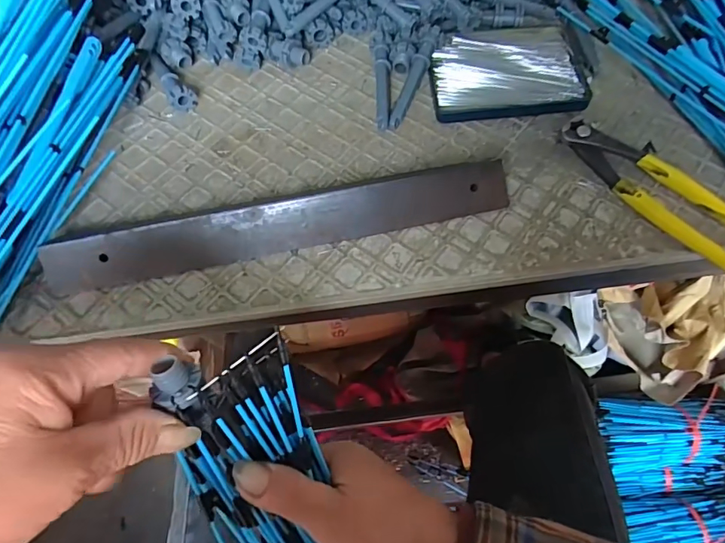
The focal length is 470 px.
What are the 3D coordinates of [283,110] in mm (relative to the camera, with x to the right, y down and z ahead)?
(-65, -135, 396)

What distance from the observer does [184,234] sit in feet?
1.068

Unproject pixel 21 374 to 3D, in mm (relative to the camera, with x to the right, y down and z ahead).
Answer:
(-118, 36, 173)

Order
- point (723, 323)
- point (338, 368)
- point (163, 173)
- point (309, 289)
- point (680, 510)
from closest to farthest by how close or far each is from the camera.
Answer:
point (309, 289) → point (163, 173) → point (723, 323) → point (680, 510) → point (338, 368)

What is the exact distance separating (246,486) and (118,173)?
0.872 ft

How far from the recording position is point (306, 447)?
0.253 m

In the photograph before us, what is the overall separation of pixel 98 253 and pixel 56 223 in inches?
2.11

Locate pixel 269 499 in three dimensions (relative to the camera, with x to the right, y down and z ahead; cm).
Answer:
(-4.6, 11.5, 23.9)

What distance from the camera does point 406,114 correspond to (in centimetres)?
38.5

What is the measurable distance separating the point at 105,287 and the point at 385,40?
29.4 cm

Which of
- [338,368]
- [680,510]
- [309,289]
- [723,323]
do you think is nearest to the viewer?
[309,289]

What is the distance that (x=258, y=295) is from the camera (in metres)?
0.323

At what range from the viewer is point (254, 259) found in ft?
1.099

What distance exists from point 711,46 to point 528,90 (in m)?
0.149

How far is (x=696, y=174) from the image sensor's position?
34.0cm

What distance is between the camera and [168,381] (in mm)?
220

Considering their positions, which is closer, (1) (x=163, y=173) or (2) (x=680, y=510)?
(1) (x=163, y=173)

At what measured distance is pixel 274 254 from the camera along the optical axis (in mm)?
336

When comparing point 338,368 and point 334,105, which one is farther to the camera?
point 338,368

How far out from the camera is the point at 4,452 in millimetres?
163

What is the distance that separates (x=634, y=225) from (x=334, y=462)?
262mm

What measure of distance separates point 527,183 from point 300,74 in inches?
8.58

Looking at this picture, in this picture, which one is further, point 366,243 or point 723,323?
point 723,323
